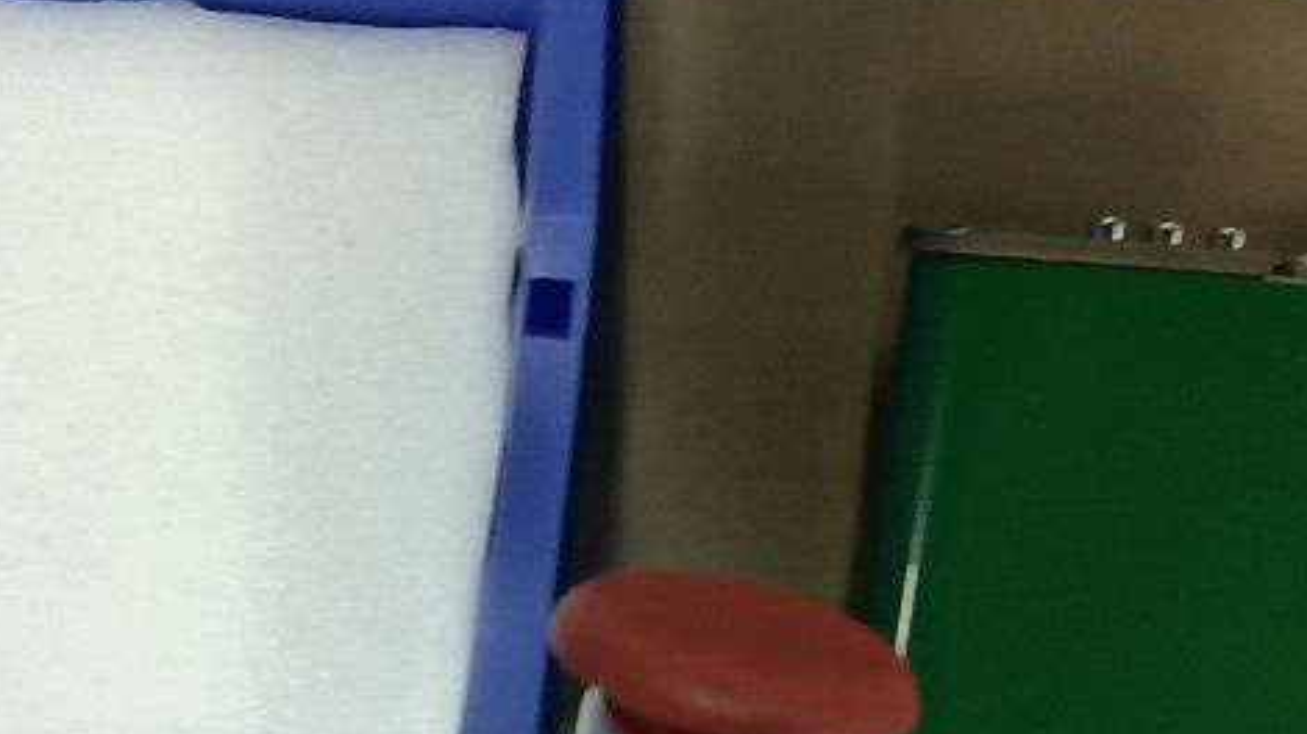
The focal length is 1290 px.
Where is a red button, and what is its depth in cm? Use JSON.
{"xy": [738, 674], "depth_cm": 14.1}
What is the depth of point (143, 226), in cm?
33.3
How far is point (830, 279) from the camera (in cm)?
35.6
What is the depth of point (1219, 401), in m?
0.300
